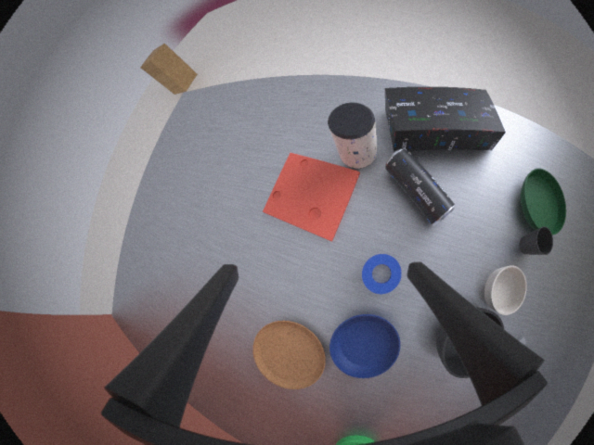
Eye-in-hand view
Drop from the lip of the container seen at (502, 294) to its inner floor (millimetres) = 29 mm
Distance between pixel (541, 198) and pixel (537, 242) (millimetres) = 99 mm
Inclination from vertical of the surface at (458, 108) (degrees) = 90°
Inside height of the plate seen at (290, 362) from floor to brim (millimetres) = 9 mm
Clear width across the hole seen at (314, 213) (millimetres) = 24 mm
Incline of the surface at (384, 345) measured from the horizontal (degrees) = 1°
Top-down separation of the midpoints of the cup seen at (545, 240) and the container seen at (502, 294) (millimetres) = 100 mm
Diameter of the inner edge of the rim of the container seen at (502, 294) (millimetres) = 78 mm
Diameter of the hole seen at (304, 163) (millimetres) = 16 mm
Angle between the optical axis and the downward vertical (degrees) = 23°
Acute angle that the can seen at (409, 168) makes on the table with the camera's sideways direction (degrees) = 57°
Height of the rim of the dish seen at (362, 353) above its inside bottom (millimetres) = 20 mm
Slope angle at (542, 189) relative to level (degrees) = 0°
